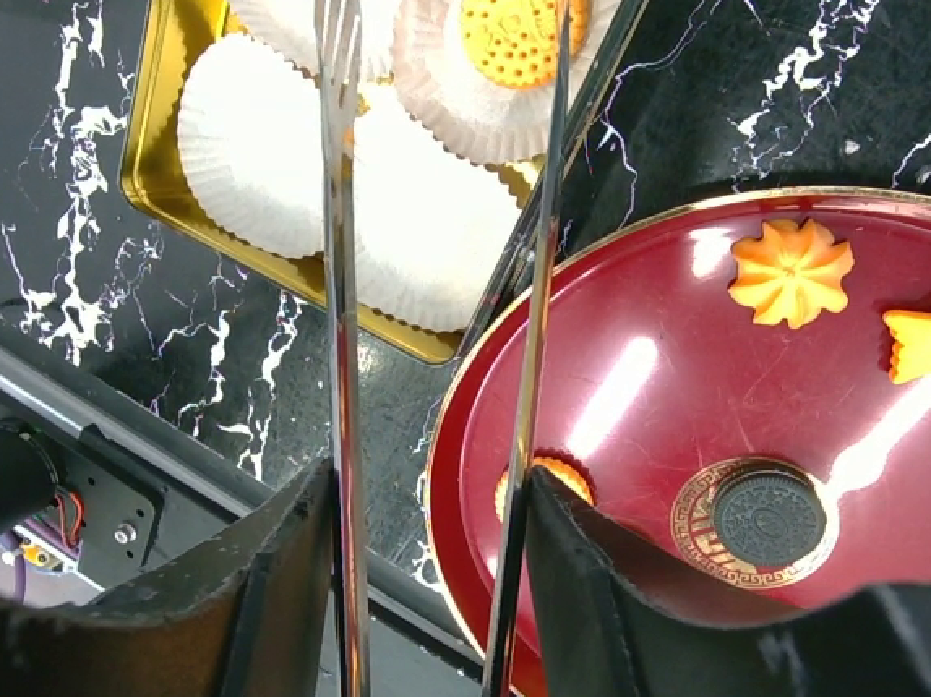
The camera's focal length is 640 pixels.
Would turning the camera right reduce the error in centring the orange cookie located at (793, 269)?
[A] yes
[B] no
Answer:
A
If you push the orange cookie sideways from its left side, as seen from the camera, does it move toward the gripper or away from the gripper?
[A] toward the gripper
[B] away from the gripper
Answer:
B
